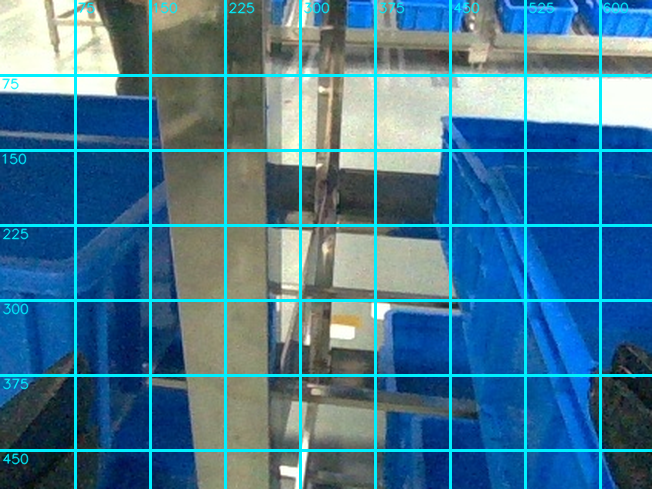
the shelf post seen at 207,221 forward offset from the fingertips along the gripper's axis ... 0.12 m
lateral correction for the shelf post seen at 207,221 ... left
